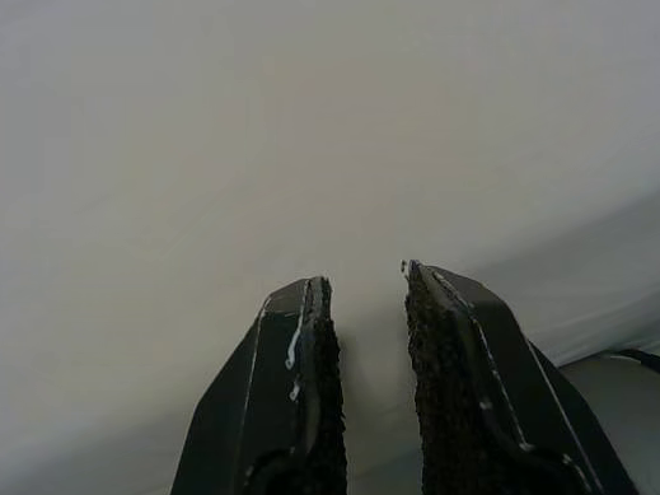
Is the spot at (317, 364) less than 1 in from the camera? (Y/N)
N
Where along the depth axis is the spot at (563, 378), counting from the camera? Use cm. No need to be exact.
Looks like 7 cm.
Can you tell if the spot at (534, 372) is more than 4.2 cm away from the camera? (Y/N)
Y
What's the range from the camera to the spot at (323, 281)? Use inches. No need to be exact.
Close to 4 in.
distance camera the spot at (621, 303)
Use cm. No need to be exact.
Somewhere near 16 cm.
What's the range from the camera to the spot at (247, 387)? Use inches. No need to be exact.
It's 3 in away.
